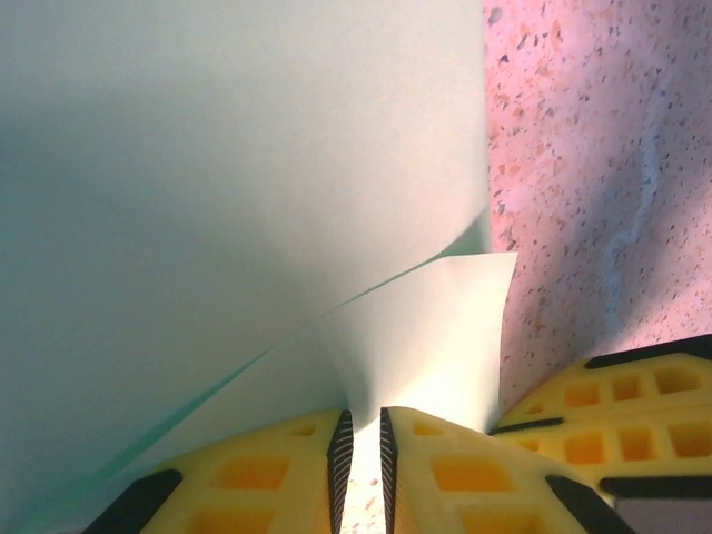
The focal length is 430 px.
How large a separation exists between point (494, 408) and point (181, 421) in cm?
9.3

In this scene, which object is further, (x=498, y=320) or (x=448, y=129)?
(x=498, y=320)

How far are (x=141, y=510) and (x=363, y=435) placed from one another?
54mm

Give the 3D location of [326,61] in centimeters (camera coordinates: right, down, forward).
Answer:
(-0.4, -3.0, 6.4)

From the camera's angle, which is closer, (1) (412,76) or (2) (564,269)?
(1) (412,76)

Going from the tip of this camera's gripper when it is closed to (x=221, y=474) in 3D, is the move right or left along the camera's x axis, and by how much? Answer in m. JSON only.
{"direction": "left", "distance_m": 0.021}

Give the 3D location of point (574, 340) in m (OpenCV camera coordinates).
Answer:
(0.074, 0.025, 0.145)

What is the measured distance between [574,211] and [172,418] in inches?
4.27

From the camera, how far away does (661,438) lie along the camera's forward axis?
10.2cm

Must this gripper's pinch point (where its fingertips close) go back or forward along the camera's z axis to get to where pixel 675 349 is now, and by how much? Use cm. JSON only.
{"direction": "forward", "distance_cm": 3.1}

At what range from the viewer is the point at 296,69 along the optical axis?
0.062 metres

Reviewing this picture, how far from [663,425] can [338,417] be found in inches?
3.22

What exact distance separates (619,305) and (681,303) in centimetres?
6.7

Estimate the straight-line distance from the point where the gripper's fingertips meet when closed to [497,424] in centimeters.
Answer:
5.9

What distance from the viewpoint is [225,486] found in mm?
63

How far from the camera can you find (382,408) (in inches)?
3.51

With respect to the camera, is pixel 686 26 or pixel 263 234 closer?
pixel 263 234

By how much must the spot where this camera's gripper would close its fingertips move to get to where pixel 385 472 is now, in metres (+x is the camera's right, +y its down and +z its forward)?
(0.005, 0.009, -0.002)

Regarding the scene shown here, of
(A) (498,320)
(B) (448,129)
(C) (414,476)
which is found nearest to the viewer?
(C) (414,476)

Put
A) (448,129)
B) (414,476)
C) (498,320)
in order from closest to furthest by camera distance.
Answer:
(414,476) < (448,129) < (498,320)

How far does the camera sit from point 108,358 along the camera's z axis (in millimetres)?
60

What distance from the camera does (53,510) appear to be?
6.3 centimetres

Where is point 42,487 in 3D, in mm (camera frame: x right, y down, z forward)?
(-45, 32, 61)

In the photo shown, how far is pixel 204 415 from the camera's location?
7.2 cm

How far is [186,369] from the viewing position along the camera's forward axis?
0.222 feet

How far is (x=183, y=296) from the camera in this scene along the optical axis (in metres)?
0.064
